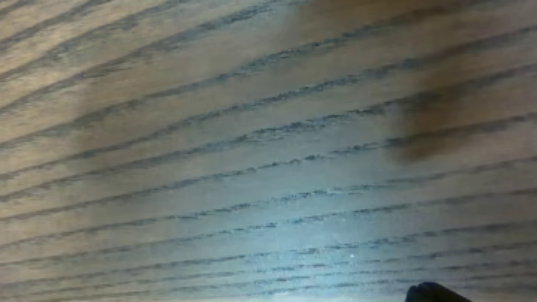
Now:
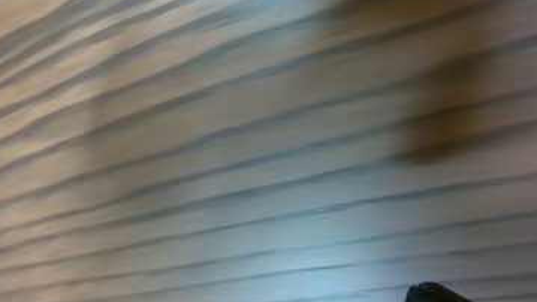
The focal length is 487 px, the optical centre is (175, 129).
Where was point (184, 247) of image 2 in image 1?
[219, 189]
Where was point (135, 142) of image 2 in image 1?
[170, 70]
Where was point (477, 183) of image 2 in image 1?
out of view
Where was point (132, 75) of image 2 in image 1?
out of view
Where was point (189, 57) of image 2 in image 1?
out of view
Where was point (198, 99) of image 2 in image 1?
[247, 19]
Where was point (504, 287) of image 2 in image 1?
out of view
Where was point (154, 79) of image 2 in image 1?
out of view
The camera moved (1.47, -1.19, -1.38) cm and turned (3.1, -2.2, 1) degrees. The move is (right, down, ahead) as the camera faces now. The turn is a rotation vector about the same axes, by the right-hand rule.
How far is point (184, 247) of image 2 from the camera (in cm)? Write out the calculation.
In image 1: (219, 189)
Lens distortion: small
Corrected for the turn = (219, 189) rotated by (-3.1, 2.2, -1) degrees = (240, 215)
Disparity in x = 240 - 184 = 56 px
Pixels from centre = 240 - 175 = 65 px
Depth = (focal length * move right - pixels from centre * move ahead) / disparity = (487 * 1.47 - 65 * (-1.38)) / 56 = (715.89 - (-89.7)) / 56 = 805.59 / 56 = 14.4 cm
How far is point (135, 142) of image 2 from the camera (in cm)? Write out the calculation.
In image 1: (170, 70)
Lens distortion: small
Corrected for the turn = (170, 70) rotated by (-3.1, 2.2, -1) degrees = (188, 97)
Disparity in x = 188 - 135 = 53 px
Pixels from centre = 188 - 175 = 13 px
Depth = (focal length * move right - pixels from centre * move ahead) / disparity = (487 * 1.47 - 13 * (-1.38)) / 53 = (715.89 - (-17.94)) / 53 = 733.83 / 53 = 13.8 cm
